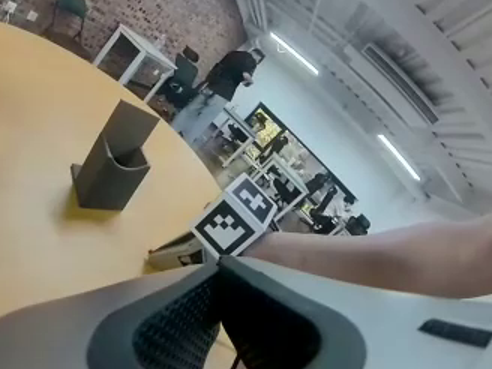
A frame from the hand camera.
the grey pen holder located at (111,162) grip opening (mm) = 83
